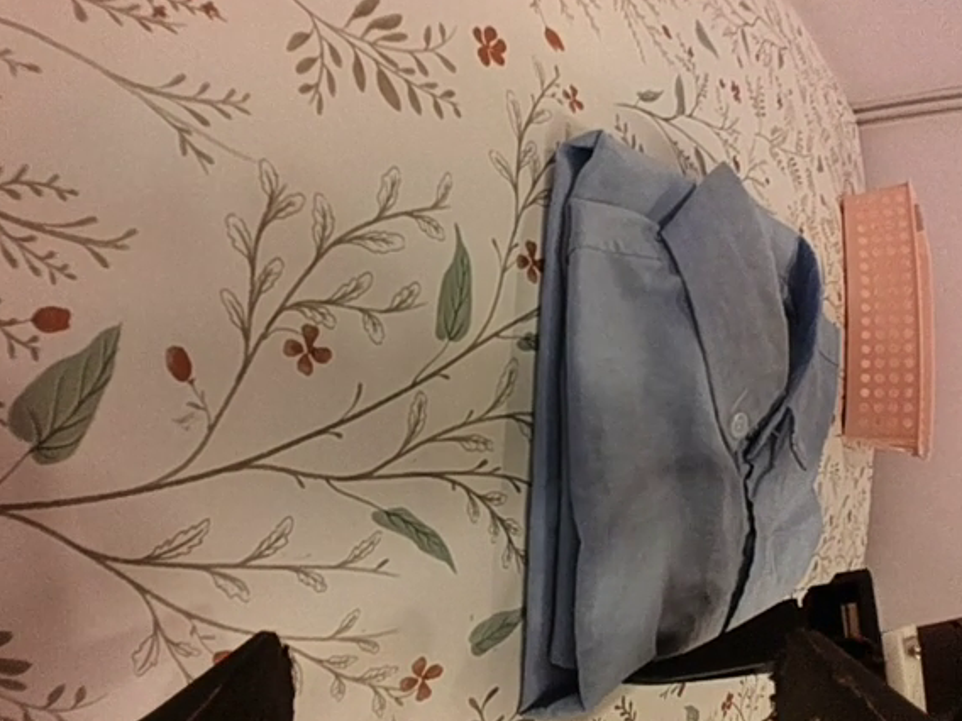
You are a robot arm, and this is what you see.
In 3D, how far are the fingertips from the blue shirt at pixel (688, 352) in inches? approximately 6 inches
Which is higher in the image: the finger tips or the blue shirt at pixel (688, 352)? the blue shirt at pixel (688, 352)
